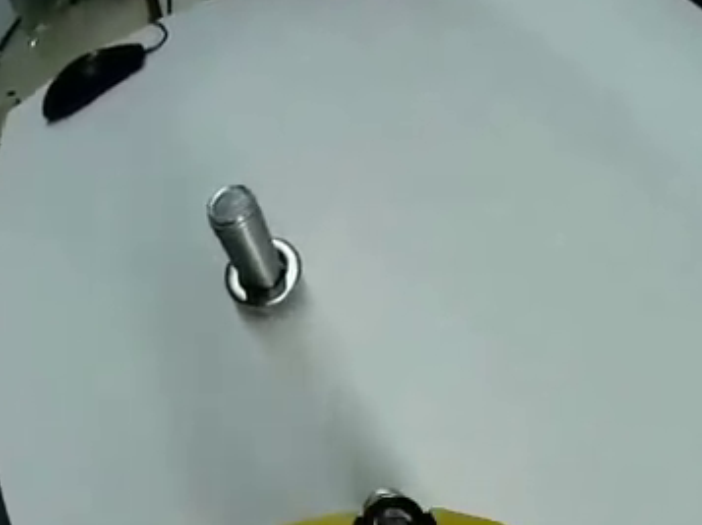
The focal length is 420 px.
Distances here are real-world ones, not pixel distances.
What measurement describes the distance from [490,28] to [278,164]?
0.256m

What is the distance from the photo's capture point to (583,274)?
0.199m

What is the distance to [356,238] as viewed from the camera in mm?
214

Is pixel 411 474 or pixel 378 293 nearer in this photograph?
pixel 411 474

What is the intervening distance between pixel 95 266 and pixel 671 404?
0.333 metres

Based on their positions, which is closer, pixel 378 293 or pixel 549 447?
pixel 549 447

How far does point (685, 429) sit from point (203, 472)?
0.241m

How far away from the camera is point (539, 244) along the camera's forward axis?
0.209 meters

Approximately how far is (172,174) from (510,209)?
0.208 meters

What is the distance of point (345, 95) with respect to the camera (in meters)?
0.277

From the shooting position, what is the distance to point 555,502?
142 mm

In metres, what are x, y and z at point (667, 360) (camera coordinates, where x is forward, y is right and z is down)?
(0.171, 0.169, 0.046)

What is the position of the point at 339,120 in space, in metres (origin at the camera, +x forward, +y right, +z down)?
(0.262, -0.008, -0.093)

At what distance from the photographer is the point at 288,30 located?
338 mm

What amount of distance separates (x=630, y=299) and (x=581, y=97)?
7.24 inches

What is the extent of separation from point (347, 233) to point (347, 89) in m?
0.128

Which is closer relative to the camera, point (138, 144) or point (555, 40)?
point (138, 144)

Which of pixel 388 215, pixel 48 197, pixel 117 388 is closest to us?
pixel 117 388

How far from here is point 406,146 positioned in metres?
0.248

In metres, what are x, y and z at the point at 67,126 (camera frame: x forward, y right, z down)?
(0.301, -0.256, -0.135)

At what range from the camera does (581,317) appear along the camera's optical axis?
0.186 m

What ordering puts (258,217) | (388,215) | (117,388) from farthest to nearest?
(388,215) > (117,388) > (258,217)

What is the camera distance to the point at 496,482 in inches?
5.88
